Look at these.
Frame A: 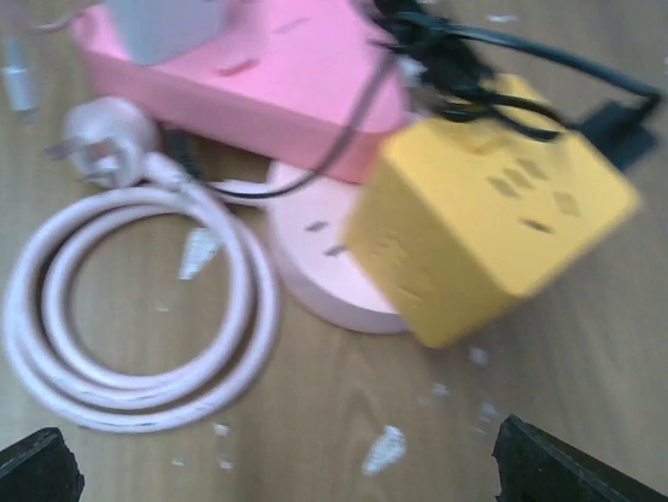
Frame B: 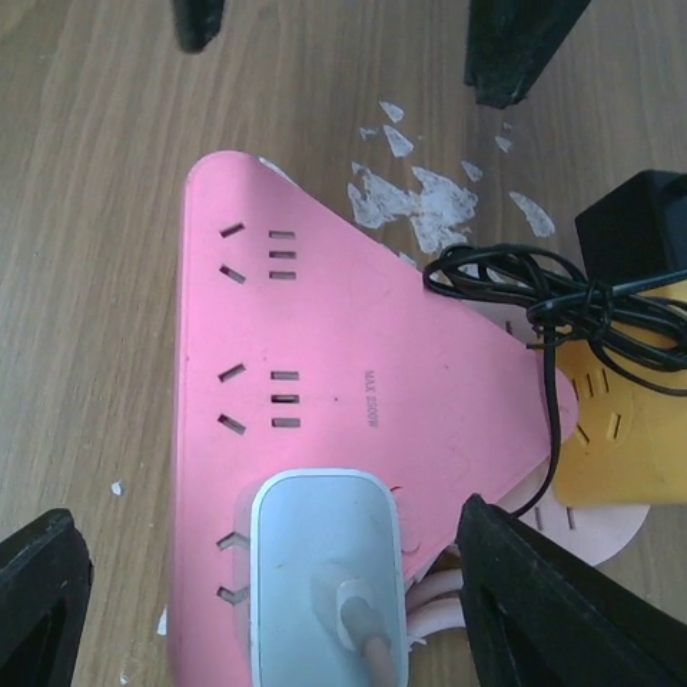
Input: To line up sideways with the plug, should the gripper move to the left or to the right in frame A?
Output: Left.
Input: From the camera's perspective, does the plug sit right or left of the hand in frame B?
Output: Right.
